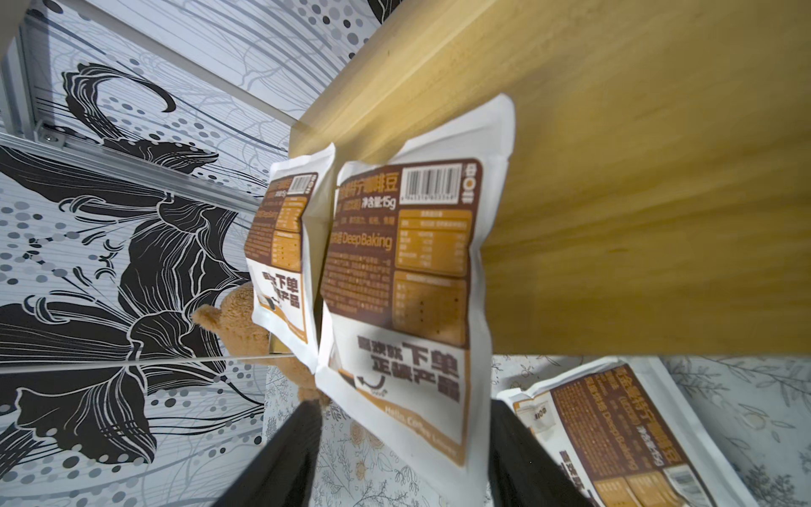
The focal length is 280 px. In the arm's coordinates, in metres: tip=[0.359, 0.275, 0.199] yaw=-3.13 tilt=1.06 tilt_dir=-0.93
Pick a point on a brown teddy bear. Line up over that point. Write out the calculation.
Brown teddy bear: pixel (246, 339)
Going straight down, the gripper lands at: (411, 413)
Error right in the image ≈ -0.379 m
Error up in the image ≈ 0.034 m
Image right, in the arm's axes = (cos(yaw), sin(yaw)) = (cos(-3.13), sin(-3.13)) = (-1.000, -0.012)
Image up, in the arm's axes = (-sin(yaw), cos(yaw)) = (0.012, -1.000)
Move = error right × image right + error up × image up = -0.379 × (-1.000, -0.012) + 0.034 × (0.012, -1.000) = (0.379, -0.029) m
Target = tip + move = (0.359, 0.275) + (0.379, -0.029) = (0.738, 0.246) m
Distance to move = √(0.379² + (-0.029)²) = 0.380 m
Lined up before moving (within 0.02 m)? 0.380 ≥ 0.02, so no
